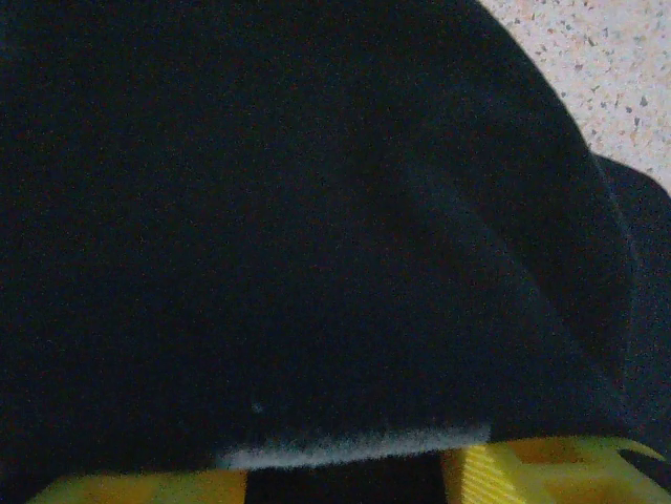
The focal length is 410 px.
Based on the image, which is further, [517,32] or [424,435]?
[517,32]

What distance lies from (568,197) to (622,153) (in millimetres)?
105

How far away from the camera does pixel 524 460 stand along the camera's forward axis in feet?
0.214

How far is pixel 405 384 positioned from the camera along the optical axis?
6.4 cm

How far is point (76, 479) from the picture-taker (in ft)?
0.192

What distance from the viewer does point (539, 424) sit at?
0.070 meters

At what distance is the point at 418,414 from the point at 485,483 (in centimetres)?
1.6

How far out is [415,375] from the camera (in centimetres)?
6.5

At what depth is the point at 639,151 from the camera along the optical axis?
0.579 feet

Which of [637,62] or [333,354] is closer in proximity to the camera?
[333,354]

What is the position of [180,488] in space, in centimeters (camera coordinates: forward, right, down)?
(5.8, -2.2, 3.3)

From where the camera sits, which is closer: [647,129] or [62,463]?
[62,463]

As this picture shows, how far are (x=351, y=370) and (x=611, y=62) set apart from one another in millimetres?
180

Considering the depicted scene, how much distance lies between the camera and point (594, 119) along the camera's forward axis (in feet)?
0.549

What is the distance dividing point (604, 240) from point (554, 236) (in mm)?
12

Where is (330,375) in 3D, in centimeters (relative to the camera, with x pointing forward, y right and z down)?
(6.3, -0.1, 1.8)

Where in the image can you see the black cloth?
(263, 210)

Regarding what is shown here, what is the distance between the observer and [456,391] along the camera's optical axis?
0.065m
